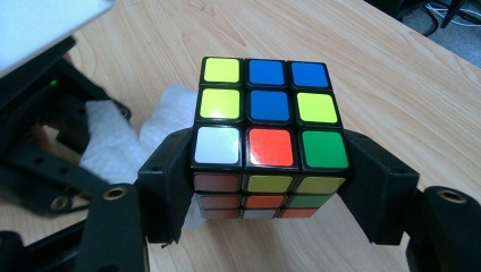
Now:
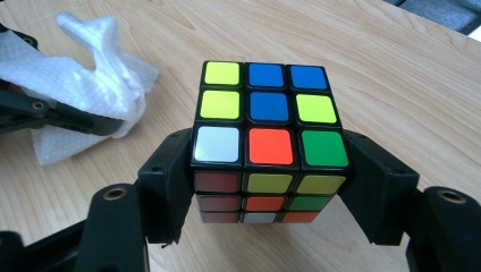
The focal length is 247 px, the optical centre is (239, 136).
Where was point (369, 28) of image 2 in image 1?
[419, 69]
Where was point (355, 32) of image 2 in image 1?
[405, 71]
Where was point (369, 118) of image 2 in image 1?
[416, 163]
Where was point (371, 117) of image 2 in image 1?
[419, 163]
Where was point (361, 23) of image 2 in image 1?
[411, 62]
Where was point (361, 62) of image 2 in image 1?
[410, 104]
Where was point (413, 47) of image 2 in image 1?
[464, 95]
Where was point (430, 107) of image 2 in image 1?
[480, 161]
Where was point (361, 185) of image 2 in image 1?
on the gripper
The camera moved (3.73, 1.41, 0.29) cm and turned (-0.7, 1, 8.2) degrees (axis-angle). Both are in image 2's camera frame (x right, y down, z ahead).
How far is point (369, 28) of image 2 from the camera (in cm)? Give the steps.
In image 1: (419, 69)
Lens distortion: small
Corrected for the turn = (419, 69) rotated by (0.7, -1, -8.2) degrees = (402, 42)
Disparity in x = 402 − 369 = 33 px
Pixels from centre = 402 − 239 = 163 px
Depth = (focal length × move right − pixels from centre × move ahead) ÷ disparity = (247 × 3.73 − 163 × 0.29) ÷ 33 = (921.31 − 47.27) ÷ 33 = 874.04 ÷ 33 = 26.5 cm
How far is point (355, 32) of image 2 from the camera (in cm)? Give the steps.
In image 1: (405, 71)
Lens distortion: small
Corrected for the turn = (405, 71) rotated by (0.7, -1, -8.2) degrees = (388, 46)
Disparity in x = 388 − 355 = 33 px
Pixels from centre = 388 − 239 = 149 px
Depth = (focal length × move right − pixels from centre × move ahead) ÷ disparity = (247 × 3.73 − 149 × 0.29) ÷ 33 = (921.31 − 43.21) ÷ 33 = 878.1 ÷ 33 = 26.6 cm
